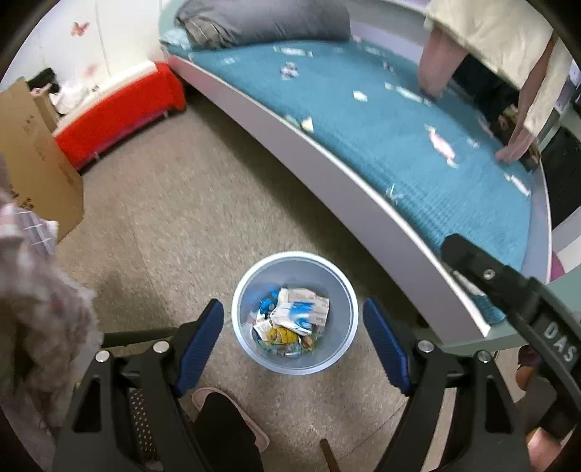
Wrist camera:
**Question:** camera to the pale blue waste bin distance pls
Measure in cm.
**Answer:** 42.2 cm

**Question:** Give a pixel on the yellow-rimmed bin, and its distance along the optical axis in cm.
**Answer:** I can't answer that: there isn't a yellow-rimmed bin in the photo.

